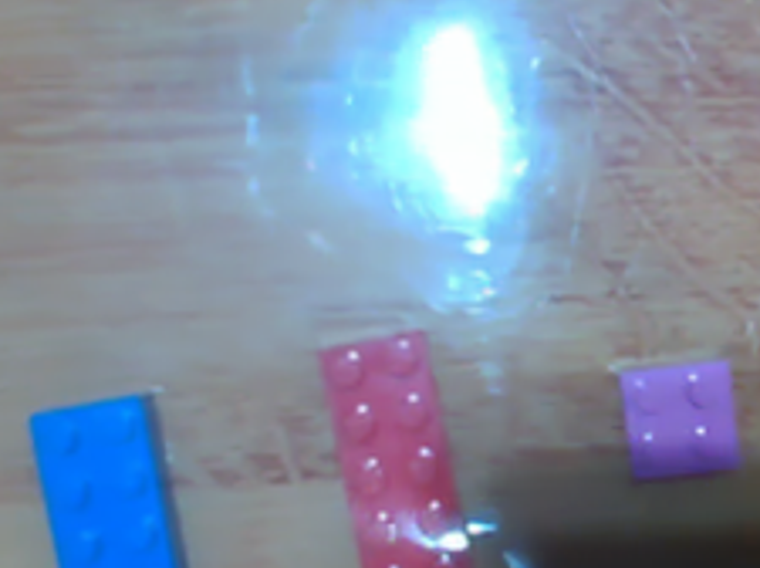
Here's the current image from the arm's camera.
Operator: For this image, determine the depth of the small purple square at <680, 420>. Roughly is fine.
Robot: Around 23 cm.
